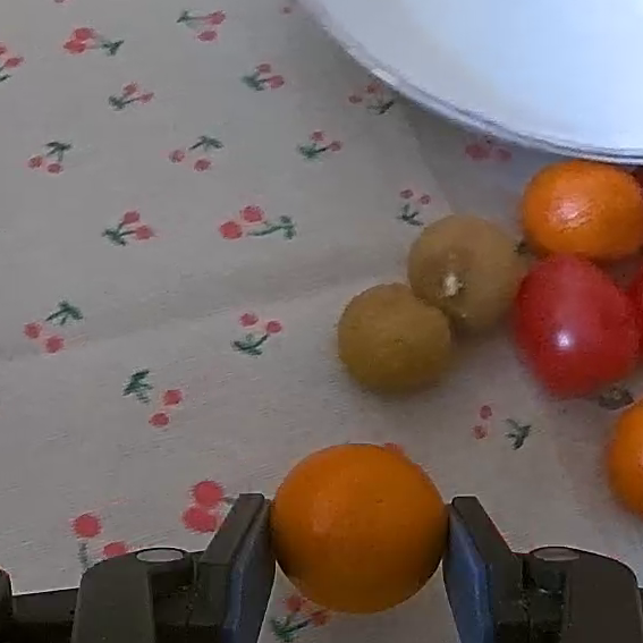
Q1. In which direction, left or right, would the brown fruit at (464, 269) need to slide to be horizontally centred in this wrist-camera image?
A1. left

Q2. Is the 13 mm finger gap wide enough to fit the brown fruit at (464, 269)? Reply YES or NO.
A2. NO

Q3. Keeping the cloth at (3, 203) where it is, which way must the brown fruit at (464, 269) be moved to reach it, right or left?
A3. left

